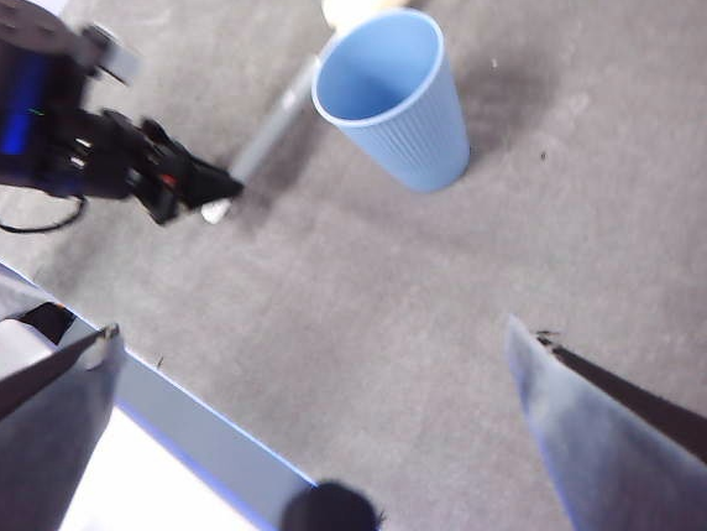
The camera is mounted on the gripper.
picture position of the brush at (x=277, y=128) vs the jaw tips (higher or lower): Higher.
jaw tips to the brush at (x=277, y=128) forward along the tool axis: 38 cm.
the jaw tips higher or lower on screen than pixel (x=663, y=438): Higher.
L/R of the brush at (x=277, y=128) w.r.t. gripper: Left.
